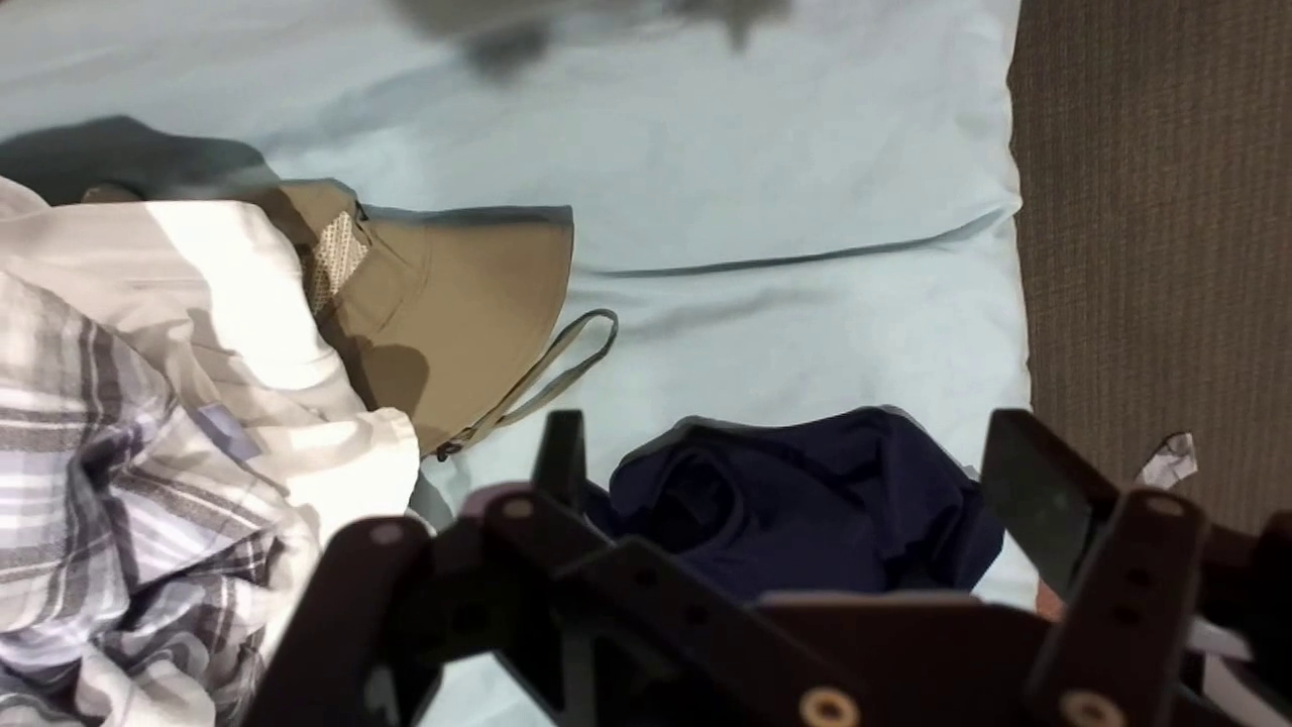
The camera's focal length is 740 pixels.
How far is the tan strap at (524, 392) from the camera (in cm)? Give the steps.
Real span ~ 13.5 cm
Endpoints: (459, 450), (616, 314)
Apparent span = sqrt((616 - 459)**2 + (450 - 314)**2) = 208 px
Depth = focal length * real span / apparent span = 740 * 13.5 / 208 = 48.0 cm
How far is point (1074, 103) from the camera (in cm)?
132.6
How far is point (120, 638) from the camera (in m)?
0.29
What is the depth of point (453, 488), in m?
0.49
